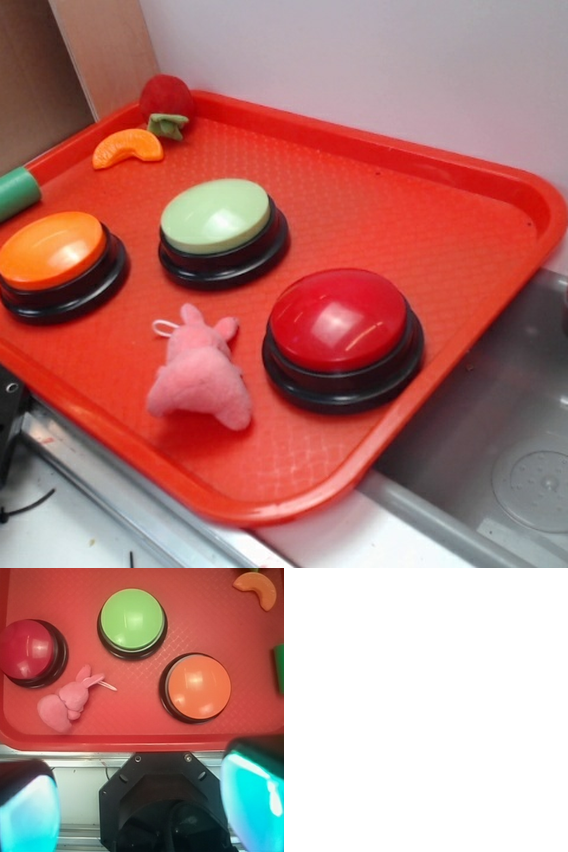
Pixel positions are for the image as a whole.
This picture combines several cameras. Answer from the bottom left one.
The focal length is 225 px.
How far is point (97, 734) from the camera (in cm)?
27.7
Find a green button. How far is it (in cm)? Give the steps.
Pixel: (132, 621)
Edge pixels: (132, 588), (132, 657)
Span in the image = 657 − 588 = 69 px
True span ≈ 7.9 cm
Depth = focal length × true span / span in the image = 225 × 7.9 / 69 = 25.8 cm
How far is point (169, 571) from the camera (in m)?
0.288
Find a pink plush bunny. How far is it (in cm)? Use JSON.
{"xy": [67, 701], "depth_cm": 24.8}
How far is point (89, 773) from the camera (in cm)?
27.5
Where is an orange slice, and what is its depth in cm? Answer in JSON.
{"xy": [259, 589], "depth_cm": 28.1}
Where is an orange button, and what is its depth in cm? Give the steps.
Pixel: (196, 687)
Edge pixels: (172, 666), (224, 707)
Span in the image = √((224 − 172)² + (707 − 666)²) = 66 px
True span ≈ 7.3 cm
Depth = focal length × true span / span in the image = 225 × 7.3 / 66 = 24.9 cm
